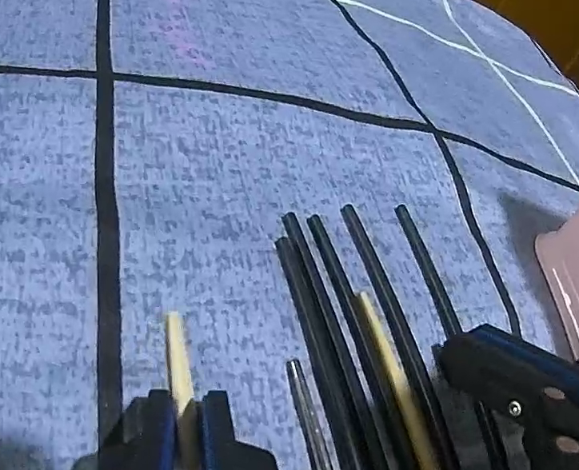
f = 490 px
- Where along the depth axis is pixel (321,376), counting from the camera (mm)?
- 142mm.
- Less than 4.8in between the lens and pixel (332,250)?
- No.
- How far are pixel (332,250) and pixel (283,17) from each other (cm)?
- 17.5cm.
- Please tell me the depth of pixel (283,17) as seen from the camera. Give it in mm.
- 281mm.
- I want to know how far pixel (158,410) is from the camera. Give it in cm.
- 10.2cm.
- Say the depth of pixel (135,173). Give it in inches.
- 6.3in.
